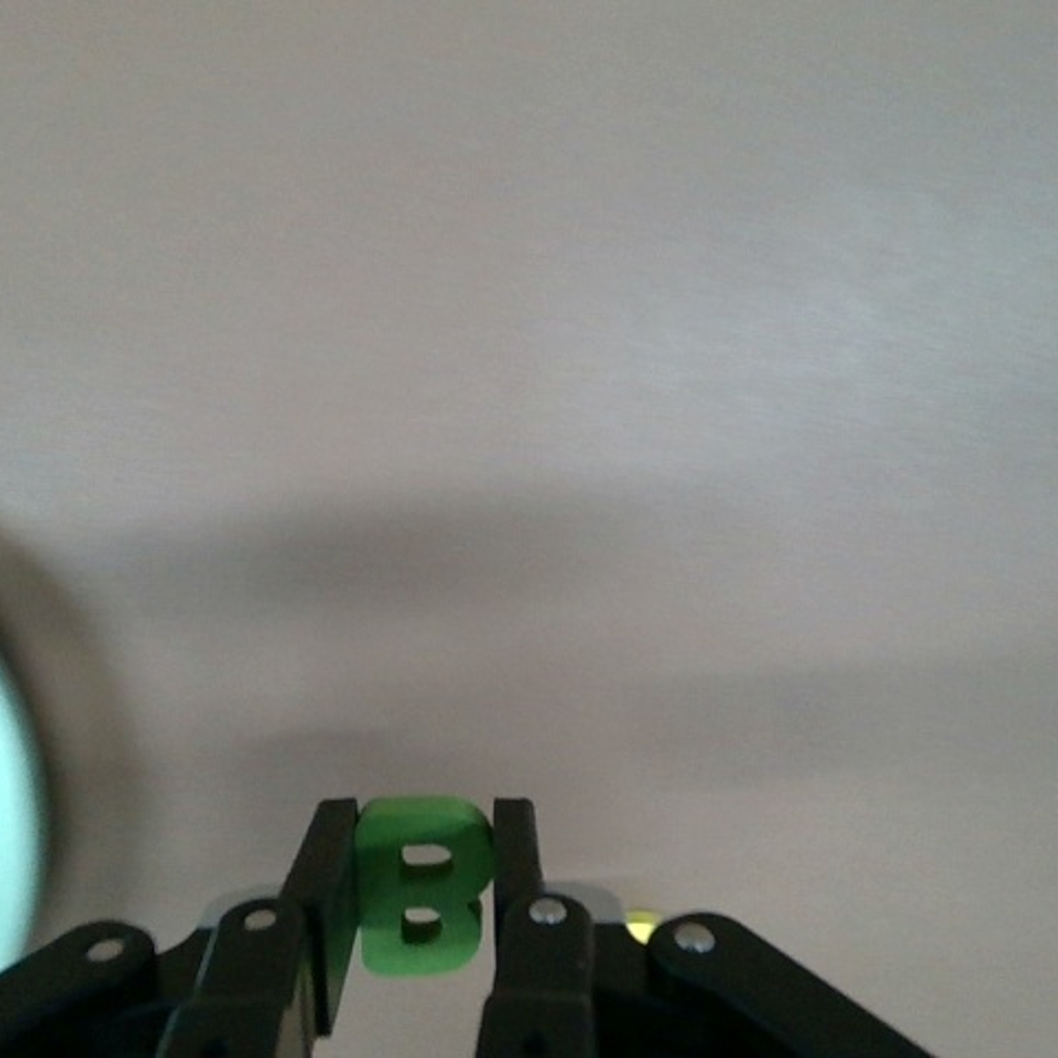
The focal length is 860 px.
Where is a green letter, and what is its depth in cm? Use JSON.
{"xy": [419, 898], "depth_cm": 15.6}
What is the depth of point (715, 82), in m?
0.220
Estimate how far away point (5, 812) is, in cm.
25.1
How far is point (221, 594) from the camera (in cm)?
24.7
